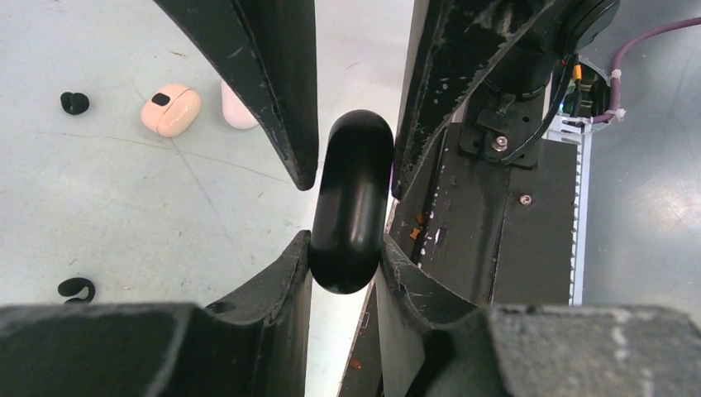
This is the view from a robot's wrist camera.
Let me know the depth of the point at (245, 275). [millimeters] Estimated at 290 millimeters.
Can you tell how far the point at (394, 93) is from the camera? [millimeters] That's 360 millimeters.
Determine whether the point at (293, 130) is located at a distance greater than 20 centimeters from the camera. No
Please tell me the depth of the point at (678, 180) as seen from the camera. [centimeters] Estimated at 31.3 centimeters.
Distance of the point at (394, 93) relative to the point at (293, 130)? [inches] Close to 11.3 inches.
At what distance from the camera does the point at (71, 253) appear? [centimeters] I'd say 29.8 centimeters.
